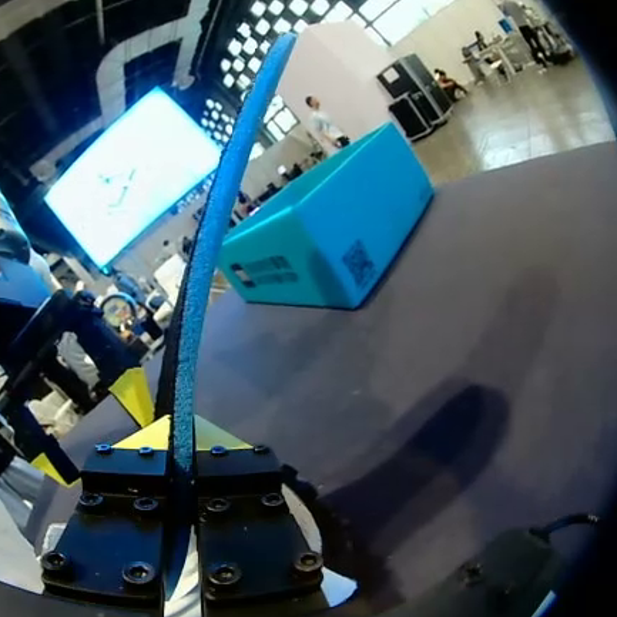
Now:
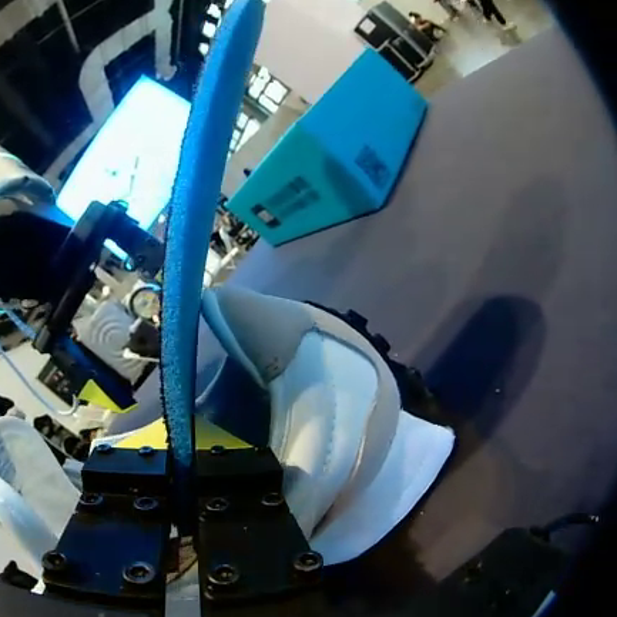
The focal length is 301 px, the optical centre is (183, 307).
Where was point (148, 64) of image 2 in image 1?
[168, 70]
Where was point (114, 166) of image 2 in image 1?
[109, 173]
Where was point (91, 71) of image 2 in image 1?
[111, 66]
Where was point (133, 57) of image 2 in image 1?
[154, 60]
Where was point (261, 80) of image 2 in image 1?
[273, 107]
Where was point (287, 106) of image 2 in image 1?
[293, 136]
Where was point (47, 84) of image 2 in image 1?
[65, 70]
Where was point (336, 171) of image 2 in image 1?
[320, 264]
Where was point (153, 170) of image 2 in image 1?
[146, 184]
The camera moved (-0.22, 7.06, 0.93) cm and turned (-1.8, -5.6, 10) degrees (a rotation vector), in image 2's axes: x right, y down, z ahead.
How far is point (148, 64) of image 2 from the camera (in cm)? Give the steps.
Match in image 1: (168, 70)
Lens distortion: too large to triangulate
Estimated depth ≈ 493.0 cm
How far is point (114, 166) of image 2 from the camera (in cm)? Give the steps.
Match in image 1: (109, 173)
Lens distortion: too large to triangulate
Estimated depth ≈ 163.3 cm
